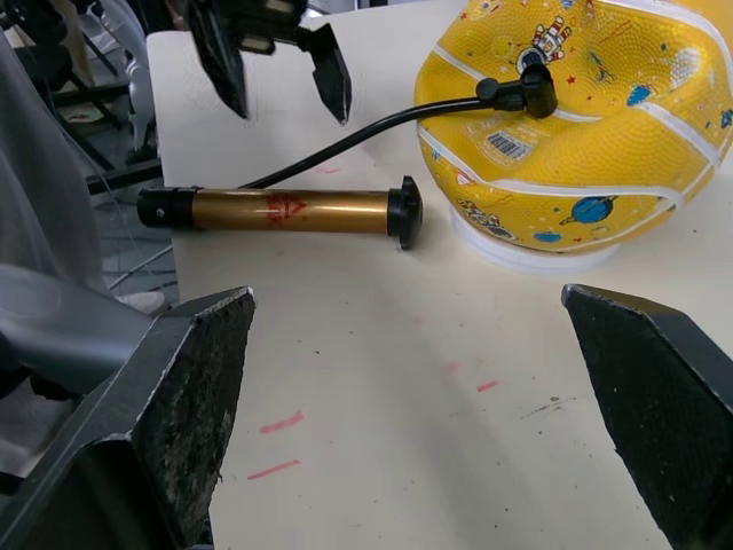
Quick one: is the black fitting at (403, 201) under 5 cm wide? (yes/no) yes
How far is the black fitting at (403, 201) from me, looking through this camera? 0.284 m
